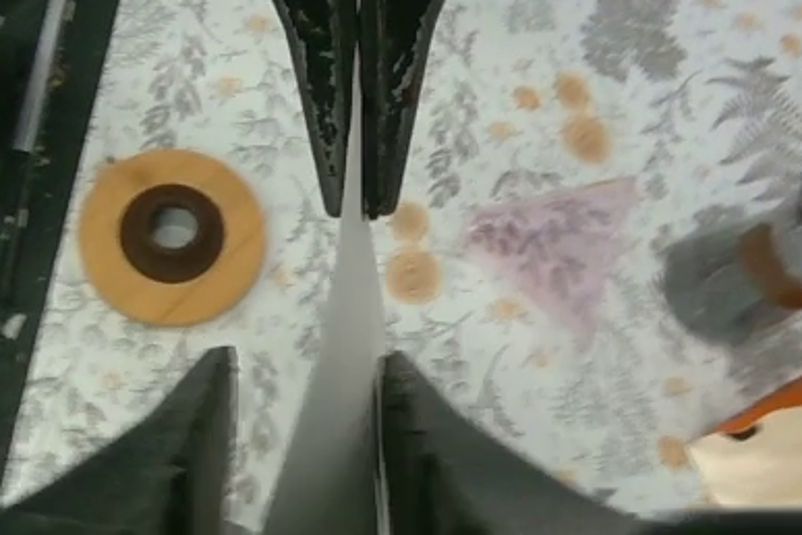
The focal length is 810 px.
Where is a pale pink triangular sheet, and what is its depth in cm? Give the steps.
Location: (556, 241)
Edges: (476, 215), (613, 263)
Size in pixels = √((613 − 476)² + (263 − 215)²) = 145 px
Actual size ≈ 10.5 cm
Depth = focal length × actual size / size in pixels = 810 × 10.5 / 145 = 58.7 cm
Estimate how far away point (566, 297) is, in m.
0.567
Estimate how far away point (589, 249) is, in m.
0.582
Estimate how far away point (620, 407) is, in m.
0.548
